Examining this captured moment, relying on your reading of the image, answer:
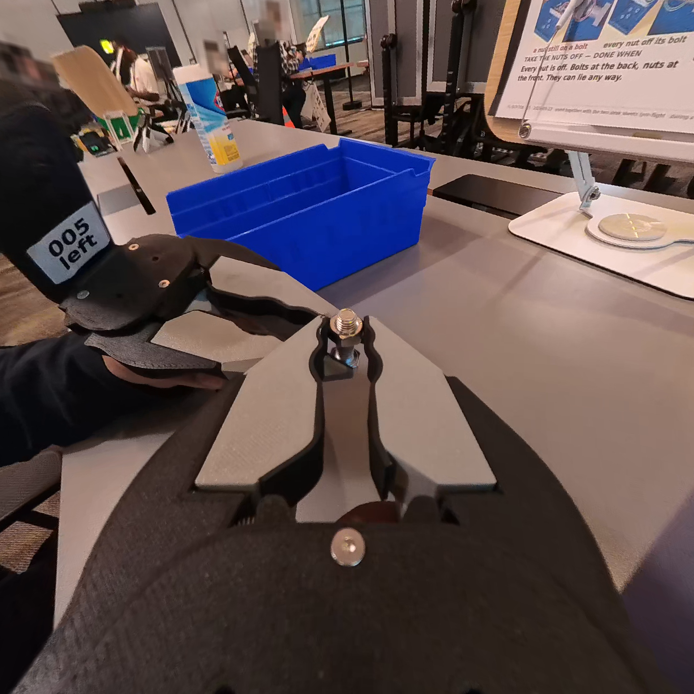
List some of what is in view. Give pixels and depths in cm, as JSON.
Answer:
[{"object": "white stand", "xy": [600, 232], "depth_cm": 35.0}]

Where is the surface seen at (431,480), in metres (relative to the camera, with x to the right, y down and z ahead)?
(0.019, 0.029, 0.064)

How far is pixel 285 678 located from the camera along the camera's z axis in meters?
0.037

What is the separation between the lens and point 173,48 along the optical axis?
4870 mm

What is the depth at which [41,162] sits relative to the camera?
0.388 ft

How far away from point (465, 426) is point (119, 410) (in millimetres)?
303

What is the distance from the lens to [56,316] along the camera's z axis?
1.899m

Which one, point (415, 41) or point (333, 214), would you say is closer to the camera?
point (333, 214)

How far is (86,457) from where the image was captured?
248 millimetres

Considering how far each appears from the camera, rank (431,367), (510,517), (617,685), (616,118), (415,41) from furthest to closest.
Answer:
1. (415,41)
2. (616,118)
3. (431,367)
4. (510,517)
5. (617,685)

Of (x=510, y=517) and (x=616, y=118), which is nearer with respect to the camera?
(x=510, y=517)

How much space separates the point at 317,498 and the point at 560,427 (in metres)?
0.179

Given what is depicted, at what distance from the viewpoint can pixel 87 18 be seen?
4.148m

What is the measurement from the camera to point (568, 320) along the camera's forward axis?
0.276m

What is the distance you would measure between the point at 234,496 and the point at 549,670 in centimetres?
5.6

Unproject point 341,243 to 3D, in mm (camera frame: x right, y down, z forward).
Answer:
(-7, -120, 335)

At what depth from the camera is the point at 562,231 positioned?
37.2cm

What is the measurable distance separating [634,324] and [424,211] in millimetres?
317
